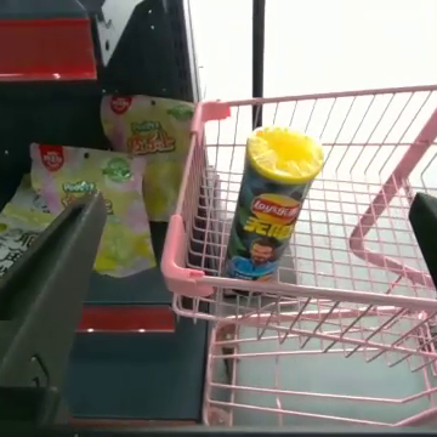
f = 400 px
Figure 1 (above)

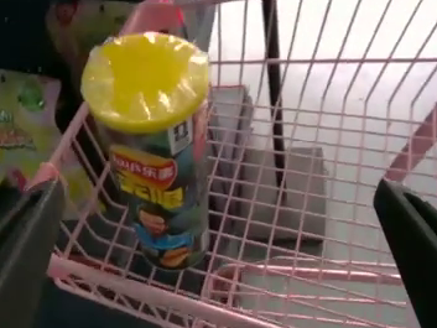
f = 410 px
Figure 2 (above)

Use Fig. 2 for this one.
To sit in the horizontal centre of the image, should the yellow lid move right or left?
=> right
